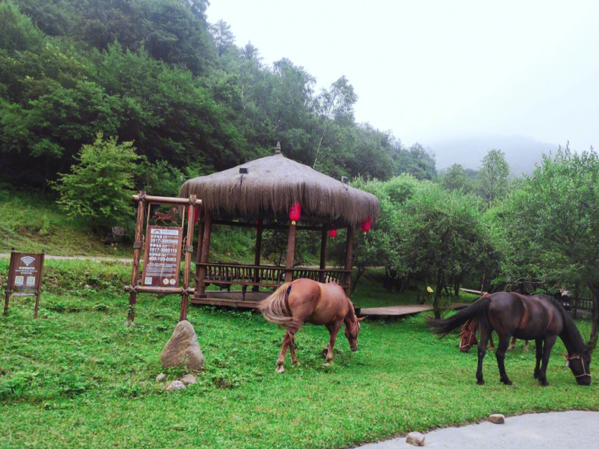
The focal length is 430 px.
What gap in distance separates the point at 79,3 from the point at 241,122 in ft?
46.8

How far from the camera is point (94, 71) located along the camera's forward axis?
2319cm

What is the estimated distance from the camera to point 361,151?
38.1 meters

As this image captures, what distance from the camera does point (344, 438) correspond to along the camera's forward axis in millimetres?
3971

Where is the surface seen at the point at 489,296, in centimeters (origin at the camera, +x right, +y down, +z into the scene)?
(315, 118, 704)

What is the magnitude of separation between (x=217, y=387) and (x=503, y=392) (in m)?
4.15

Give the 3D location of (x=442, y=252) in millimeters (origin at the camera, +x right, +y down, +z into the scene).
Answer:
(5004, 978, 14877)

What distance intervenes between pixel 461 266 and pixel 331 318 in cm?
919

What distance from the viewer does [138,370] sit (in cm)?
557

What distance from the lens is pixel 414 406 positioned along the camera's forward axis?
501 centimetres

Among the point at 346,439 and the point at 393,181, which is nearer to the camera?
the point at 346,439

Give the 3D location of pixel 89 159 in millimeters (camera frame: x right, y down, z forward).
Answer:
(-8355, -2569, 16982)

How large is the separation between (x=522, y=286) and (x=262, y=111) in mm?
23062

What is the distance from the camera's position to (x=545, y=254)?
1093 cm

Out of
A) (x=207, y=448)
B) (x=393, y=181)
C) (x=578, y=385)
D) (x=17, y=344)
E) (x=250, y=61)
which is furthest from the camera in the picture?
(x=250, y=61)

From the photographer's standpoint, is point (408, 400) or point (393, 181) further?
point (393, 181)

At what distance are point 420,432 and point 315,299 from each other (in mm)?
2943

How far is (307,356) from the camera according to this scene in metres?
7.59

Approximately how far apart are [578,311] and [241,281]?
19.1 meters

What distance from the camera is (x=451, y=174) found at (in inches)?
1796

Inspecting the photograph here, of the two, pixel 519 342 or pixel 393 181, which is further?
pixel 393 181

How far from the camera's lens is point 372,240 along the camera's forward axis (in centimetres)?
1798

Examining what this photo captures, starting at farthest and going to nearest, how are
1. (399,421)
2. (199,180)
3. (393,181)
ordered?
(393,181), (199,180), (399,421)
